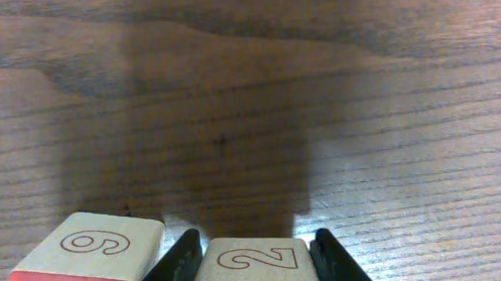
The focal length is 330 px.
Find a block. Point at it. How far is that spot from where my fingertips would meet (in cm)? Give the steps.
Where the fingertips would meet: at (247, 250), depth ≈ 9.5 cm
Block: at (255, 280), depth ≈ 7.1 cm
Forward = object depth − fingertip depth = 7.1 − 9.5 = -2.4 cm
Right of the fingertips ≈ 0.2 cm
Down from the fingertips ≈ -0.2 cm
Distance = √(forward² + right² + down²) = √((-2.4)² + 0.2² + (-0.2)²) = 2.4 cm
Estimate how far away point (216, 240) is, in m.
0.093
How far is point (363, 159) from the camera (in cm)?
10.4
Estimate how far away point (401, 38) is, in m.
0.097
